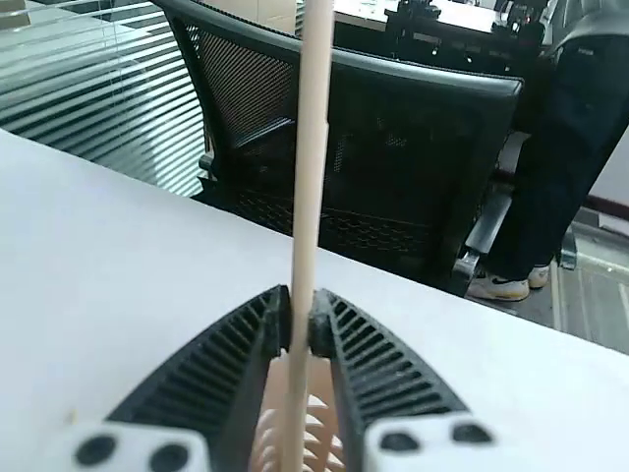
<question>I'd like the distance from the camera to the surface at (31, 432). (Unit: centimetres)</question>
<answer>32.3cm</answer>
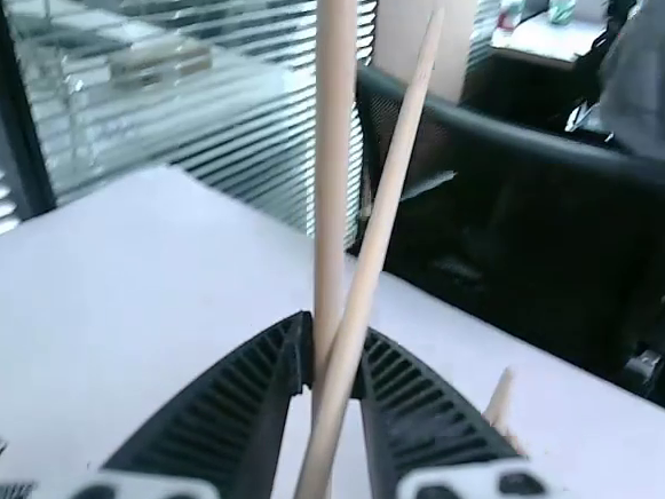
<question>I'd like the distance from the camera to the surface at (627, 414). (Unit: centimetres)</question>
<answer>47.3cm</answer>
